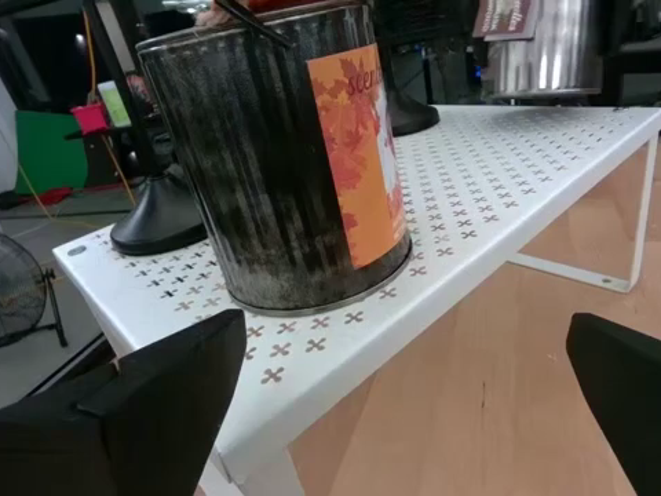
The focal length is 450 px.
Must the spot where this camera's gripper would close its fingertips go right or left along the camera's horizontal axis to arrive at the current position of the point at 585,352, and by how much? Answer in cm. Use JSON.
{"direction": "right", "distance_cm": 3.8}

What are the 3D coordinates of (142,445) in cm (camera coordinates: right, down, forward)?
(-2.9, 3.0, 7.0)

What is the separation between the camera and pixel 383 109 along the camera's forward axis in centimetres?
14.1

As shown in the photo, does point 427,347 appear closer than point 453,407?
No

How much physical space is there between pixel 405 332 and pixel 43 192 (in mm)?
2521

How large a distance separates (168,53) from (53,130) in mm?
2409

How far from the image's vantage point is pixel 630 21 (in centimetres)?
25.2

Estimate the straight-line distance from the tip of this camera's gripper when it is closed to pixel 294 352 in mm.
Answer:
41

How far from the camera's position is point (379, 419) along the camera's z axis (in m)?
0.283

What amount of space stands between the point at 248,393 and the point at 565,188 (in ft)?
0.540

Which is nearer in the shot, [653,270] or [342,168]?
[342,168]

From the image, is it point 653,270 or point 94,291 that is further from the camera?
point 653,270

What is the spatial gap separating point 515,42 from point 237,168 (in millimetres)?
228

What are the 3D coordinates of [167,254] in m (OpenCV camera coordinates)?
(-0.081, 0.003, 0.228)

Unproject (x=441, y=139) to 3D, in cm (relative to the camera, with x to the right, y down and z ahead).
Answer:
(7.9, -7.7, 31.4)

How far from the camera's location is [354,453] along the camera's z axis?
0.869ft

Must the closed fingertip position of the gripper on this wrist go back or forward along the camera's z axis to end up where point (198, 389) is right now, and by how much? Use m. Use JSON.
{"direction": "back", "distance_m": 0.022}

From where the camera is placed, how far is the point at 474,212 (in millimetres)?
193

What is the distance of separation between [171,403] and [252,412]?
0.043 meters

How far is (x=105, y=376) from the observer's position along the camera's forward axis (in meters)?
0.073

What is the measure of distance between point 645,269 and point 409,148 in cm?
23.4

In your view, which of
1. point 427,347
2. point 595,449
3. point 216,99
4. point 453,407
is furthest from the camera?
point 427,347

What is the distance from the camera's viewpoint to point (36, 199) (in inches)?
87.11

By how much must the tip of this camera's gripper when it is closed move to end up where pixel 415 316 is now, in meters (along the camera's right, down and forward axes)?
(0.010, 0.002, 0.036)

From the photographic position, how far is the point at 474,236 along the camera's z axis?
174 millimetres

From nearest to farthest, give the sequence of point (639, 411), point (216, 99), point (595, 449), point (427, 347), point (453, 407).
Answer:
point (639, 411), point (216, 99), point (595, 449), point (453, 407), point (427, 347)

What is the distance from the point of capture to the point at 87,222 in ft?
6.859
